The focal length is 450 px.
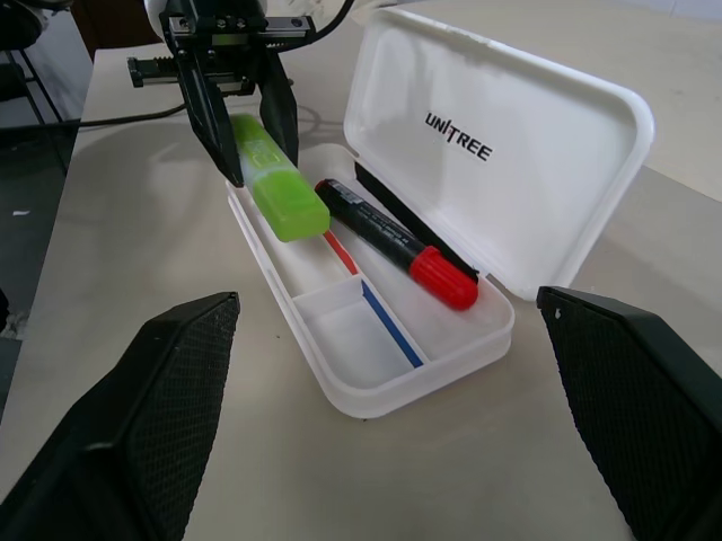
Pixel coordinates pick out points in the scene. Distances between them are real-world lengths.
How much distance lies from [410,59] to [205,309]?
0.686ft

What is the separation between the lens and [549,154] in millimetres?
173

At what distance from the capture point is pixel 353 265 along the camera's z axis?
8.56 inches

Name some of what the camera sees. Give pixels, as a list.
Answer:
- open pencil case (390, 372)

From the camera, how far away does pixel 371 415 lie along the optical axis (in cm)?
16.3

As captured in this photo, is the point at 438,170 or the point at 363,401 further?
the point at 438,170

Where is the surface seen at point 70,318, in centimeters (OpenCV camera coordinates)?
(-14.1, 2.4, 21.7)

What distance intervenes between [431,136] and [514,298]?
0.311 feet

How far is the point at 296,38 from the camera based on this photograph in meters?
0.242

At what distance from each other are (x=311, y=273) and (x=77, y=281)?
128mm

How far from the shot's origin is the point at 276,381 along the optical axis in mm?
183

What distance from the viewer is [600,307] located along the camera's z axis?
81 millimetres

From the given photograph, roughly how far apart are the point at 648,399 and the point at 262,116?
237mm

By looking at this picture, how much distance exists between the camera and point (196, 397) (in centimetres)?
7.5

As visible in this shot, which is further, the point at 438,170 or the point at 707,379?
the point at 438,170

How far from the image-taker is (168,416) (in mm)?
65

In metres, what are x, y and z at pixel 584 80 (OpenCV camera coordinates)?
(0.080, -0.066, 0.154)

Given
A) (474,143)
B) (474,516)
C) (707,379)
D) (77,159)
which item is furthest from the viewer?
(77,159)
